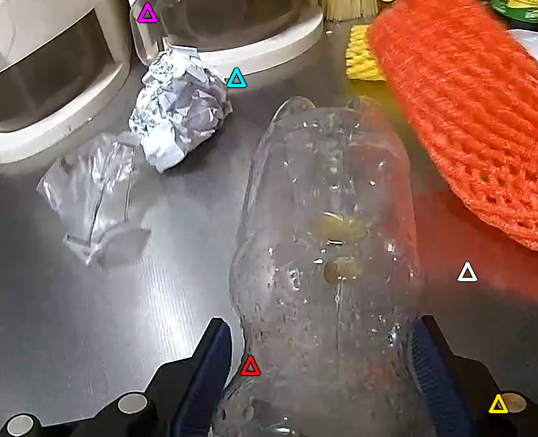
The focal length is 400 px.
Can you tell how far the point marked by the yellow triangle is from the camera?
Depth: 6.7 cm.
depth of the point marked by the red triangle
9.9 cm from the camera.
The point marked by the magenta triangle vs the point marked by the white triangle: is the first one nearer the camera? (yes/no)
no
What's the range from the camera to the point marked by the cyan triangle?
It's roughly 27.6 cm from the lens.
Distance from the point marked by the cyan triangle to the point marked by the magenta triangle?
I'd say 8.6 cm.
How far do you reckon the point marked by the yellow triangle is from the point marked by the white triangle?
Close to 9.5 cm.
